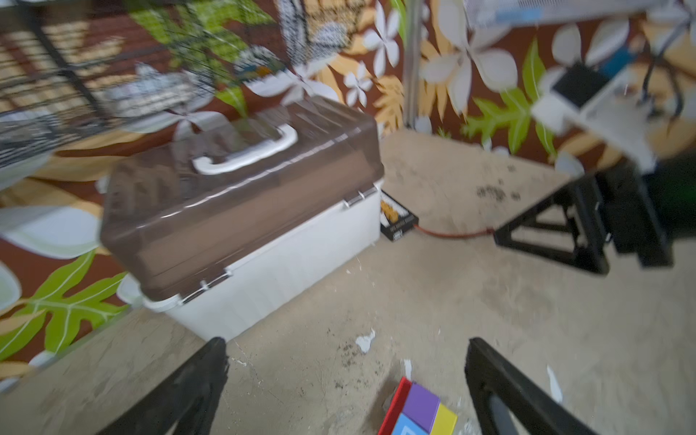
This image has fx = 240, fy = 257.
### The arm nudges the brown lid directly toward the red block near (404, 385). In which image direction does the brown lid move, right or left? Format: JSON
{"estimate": "right"}

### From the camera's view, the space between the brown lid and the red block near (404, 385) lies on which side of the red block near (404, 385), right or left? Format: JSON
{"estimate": "left"}

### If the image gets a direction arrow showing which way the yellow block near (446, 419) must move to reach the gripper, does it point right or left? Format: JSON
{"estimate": "left"}

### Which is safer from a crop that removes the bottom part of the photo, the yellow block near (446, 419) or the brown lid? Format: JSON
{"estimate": "the brown lid"}

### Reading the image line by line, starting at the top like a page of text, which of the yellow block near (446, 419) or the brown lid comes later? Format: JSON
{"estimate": "the yellow block"}

